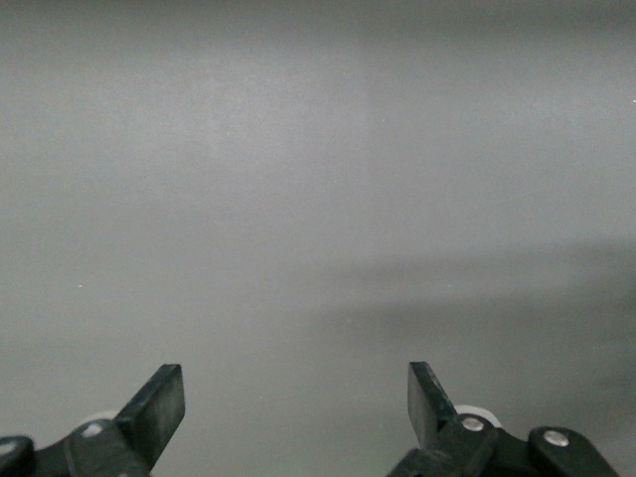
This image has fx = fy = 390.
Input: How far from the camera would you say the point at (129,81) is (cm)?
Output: 52.4
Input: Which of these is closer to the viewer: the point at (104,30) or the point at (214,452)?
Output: point at (104,30)
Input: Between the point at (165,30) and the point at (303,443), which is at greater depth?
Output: point at (303,443)
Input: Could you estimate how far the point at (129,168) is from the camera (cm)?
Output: 54.3
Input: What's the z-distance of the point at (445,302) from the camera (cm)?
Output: 57.8
